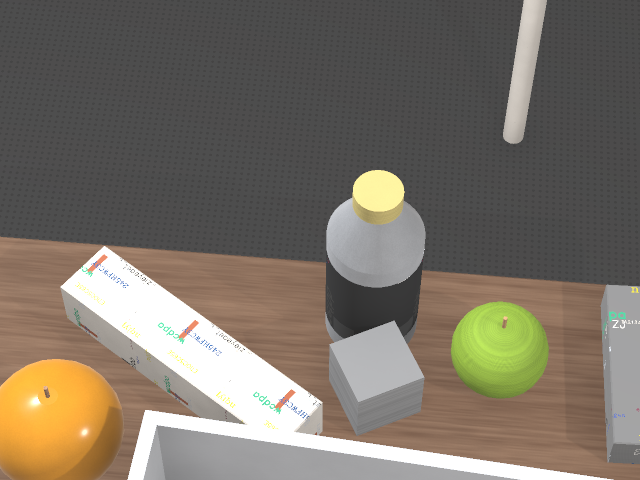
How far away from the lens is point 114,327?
1.04 metres

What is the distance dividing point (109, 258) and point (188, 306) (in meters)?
0.06

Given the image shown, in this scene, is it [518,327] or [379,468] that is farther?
[518,327]

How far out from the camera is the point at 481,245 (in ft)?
7.13

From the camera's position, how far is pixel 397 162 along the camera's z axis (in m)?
2.25

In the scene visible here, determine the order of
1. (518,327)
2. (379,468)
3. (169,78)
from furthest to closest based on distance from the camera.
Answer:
(169,78) → (518,327) → (379,468)

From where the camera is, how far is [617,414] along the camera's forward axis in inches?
40.22

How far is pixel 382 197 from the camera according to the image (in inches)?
38.17

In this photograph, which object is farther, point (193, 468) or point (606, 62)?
point (606, 62)

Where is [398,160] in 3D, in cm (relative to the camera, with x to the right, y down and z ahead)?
(10.6, -10.7, 224.9)

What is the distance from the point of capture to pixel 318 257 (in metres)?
2.16

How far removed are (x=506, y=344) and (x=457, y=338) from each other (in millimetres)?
34

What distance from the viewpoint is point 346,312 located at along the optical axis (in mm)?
1037

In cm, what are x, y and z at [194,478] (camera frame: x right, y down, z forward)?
(-7.6, 14.5, 101.2)

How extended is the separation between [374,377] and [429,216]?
1193 millimetres

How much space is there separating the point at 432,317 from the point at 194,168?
1.18 metres

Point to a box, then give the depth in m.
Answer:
[183, 349], 1.032 m

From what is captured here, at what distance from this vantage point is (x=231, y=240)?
85.61 inches
